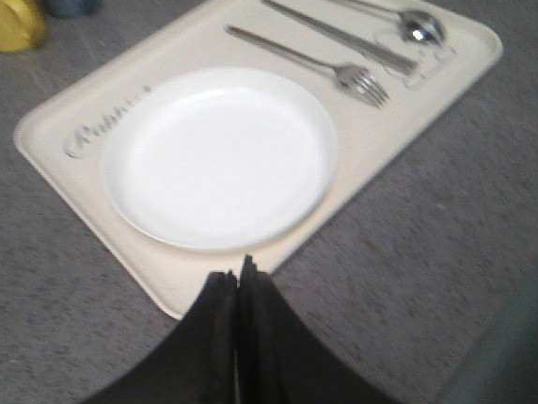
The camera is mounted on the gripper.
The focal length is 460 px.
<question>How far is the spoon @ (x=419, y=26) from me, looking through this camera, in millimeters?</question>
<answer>437 mm</answer>
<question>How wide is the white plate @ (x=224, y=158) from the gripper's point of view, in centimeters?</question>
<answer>18.2 cm</answer>
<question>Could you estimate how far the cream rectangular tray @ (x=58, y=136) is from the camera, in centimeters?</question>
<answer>42.1 cm</answer>
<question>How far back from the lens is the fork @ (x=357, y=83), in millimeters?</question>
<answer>409 mm</answer>
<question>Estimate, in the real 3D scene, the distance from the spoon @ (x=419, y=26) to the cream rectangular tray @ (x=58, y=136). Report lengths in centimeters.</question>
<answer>34.9 cm</answer>
